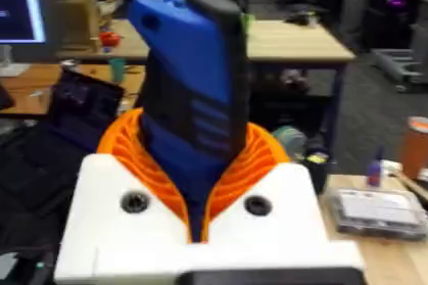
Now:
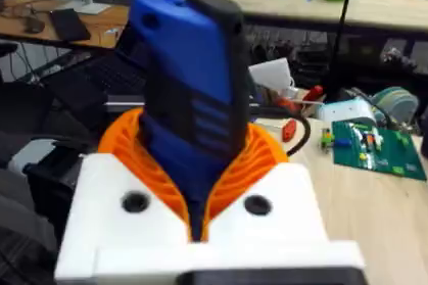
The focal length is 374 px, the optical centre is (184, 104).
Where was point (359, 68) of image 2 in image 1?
[264, 96]
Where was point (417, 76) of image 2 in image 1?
[311, 97]
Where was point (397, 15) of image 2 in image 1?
[288, 48]
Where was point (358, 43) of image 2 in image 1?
[261, 70]
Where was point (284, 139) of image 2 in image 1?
hidden
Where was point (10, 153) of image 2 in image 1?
out of view
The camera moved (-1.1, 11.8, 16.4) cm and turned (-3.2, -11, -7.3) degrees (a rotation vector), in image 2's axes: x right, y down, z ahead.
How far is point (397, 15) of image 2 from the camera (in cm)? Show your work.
Match in image 1: (288, 48)
Lens distortion: small
Corrected for the turn = (288, 48) rotated by (3.2, 11, 7.3) degrees = (381, 41)
Parallax in y = 41 - 15 = 26 px
Pixels from centre = 41 - 104 = -63 px
Depth = (focal length * move down - pixels from centre * move ahead) / parallax = (374 * 11.8 - (-63) * 16.4) / 26 = (4413.2 - (-1033.2)) / 26 = 5446.4 / 26 = 209.5 cm
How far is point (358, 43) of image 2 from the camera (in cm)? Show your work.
Match in image 1: (261, 70)
Lens distortion: small
Corrected for the turn = (261, 70) rotated by (3.2, 11, 7.3) degrees = (346, 62)
Parallax in y = 62 - 43 = 19 px
Pixels from centre = 62 - 104 = -42 px
Depth = (focal length * move down - pixels from centre * move ahead) / parallax = (374 * 11.8 - (-42) * 16.4) / 19 = (4413.2 - (-688.8)) / 19 = 5102 / 19 = 268.5 cm
